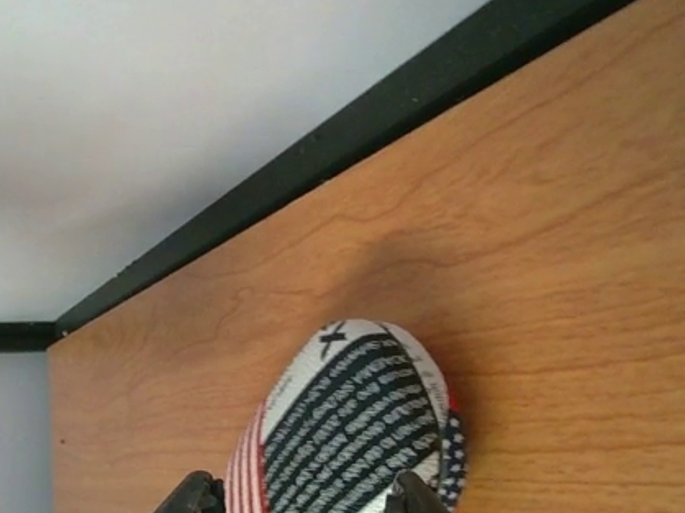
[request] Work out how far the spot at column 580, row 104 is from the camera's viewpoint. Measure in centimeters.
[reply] 15.3
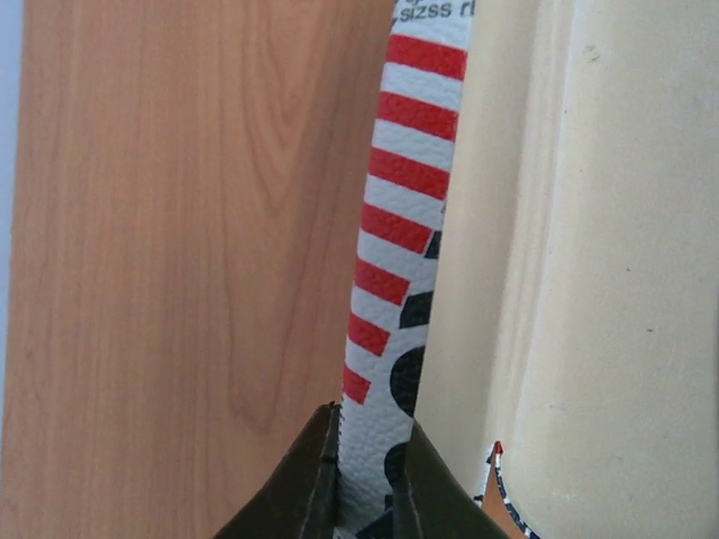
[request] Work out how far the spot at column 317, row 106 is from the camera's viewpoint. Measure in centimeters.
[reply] 16.5
